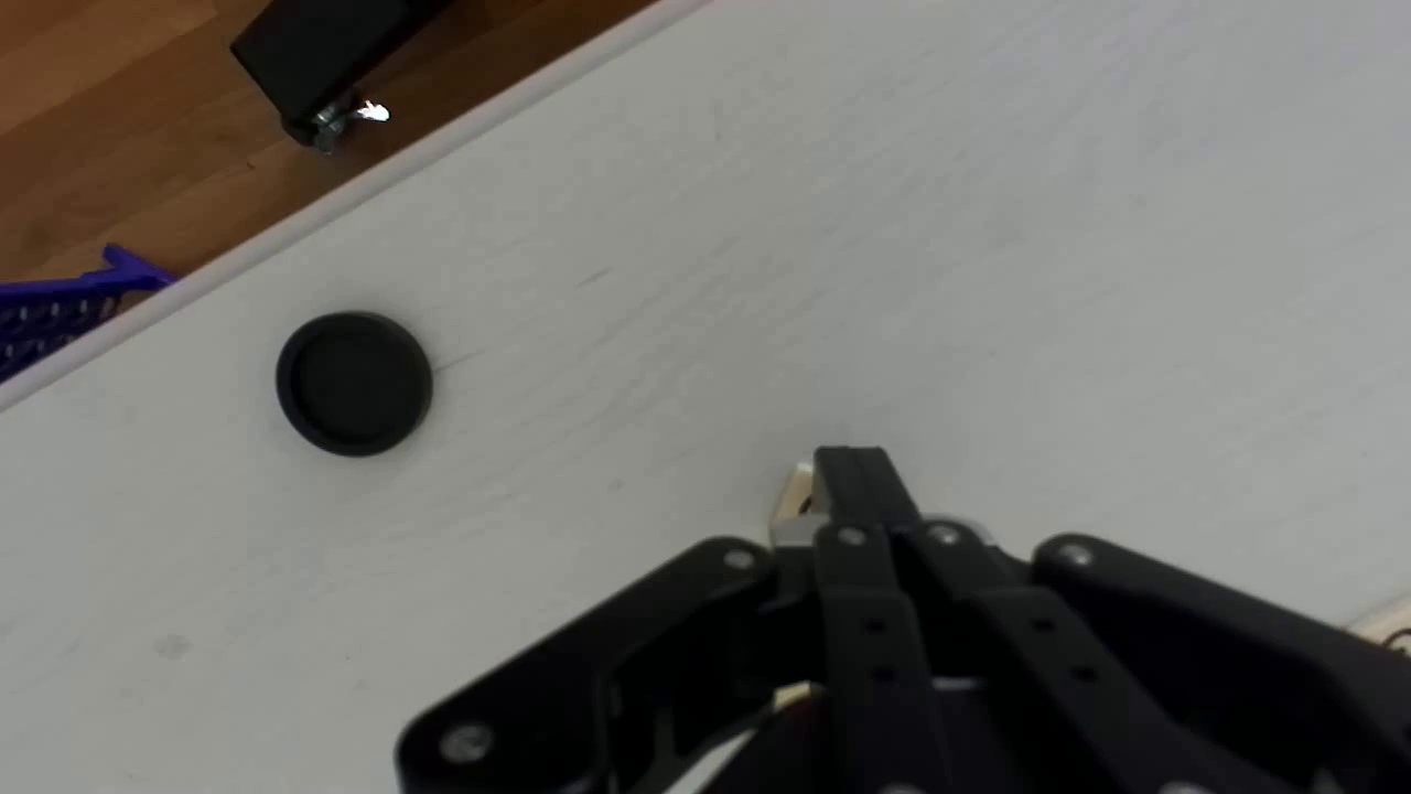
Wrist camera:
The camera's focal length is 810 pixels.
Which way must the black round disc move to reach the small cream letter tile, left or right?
right
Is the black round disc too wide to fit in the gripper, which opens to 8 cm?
no
